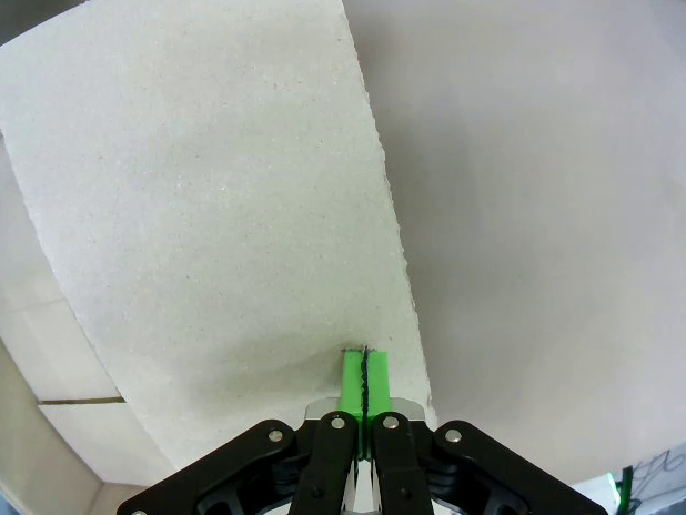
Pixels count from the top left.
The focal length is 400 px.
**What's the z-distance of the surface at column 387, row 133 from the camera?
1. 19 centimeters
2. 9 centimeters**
1

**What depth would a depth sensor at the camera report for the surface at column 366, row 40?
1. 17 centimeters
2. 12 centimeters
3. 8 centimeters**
1

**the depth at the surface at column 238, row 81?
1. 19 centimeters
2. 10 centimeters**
2

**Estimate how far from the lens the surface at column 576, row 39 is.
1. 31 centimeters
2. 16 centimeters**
2

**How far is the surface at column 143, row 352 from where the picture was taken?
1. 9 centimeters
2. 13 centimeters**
2

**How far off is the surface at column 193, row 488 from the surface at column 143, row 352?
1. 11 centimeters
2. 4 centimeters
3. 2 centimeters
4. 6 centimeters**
4

